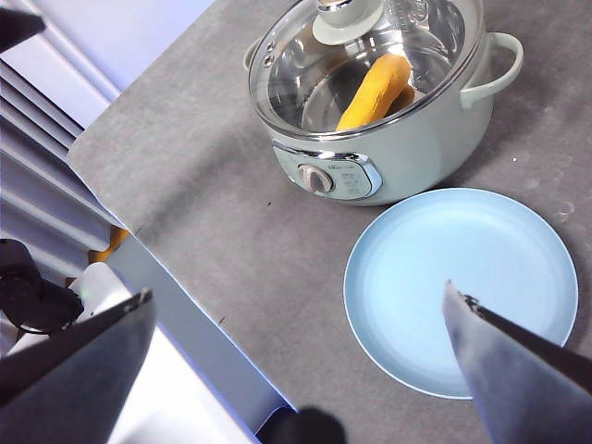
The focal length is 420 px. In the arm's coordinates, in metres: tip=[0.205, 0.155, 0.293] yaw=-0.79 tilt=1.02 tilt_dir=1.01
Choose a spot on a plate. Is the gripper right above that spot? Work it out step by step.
Plate: pixel (475, 238)
Going straight down, the gripper lands at: (412, 434)
Offset right in the image ≈ 0.087 m
Offset up in the image ≈ 0.169 m
Image right, in the arm's axes = (cos(yaw), sin(yaw)) = (cos(-0.79), sin(-0.79)) = (0.704, -0.710)
Image up, in the arm's axes = (-sin(yaw), cos(yaw)) = (0.710, 0.704)
Move = offset right × image right + offset up × image up = 0.087 × (0.704, -0.710) + 0.169 × (0.710, 0.704) = (0.181, 0.057) m
New position = tip + move = (0.205, 0.155) + (0.181, 0.057) = (0.386, 0.212) m
Length of the move = √(0.181² + 0.057²) = 0.190 m
Lined up (within 0.02 m)? 0.190 ≥ 0.02, so no
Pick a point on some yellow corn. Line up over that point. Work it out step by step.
Yellow corn: pixel (387, 76)
Going straight down, the gripper lands at: (412, 434)
Offset right in the image ≈ 0.032 m (measured parallel to the ground, though from here the point appears left of the landing spot)
Offset up in the image ≈ 0.333 m
Image right, in the arm's axes = (cos(yaw), sin(yaw)) = (cos(-0.79), sin(-0.79)) = (0.704, -0.710)
Image up, in the arm's axes = (-sin(yaw), cos(yaw)) = (0.710, 0.704)
Move = offset right × image right + offset up × image up = 0.032 × (0.704, -0.710) + 0.333 × (0.710, 0.704) = (0.259, 0.212) m
New position = tip + move = (0.205, 0.155) + (0.259, 0.212) = (0.464, 0.367) m
Length of the move = √(0.259² + 0.212²) = 0.335 m
Lined up before moving (within 0.02 m)? 0.335 ≥ 0.02, so no
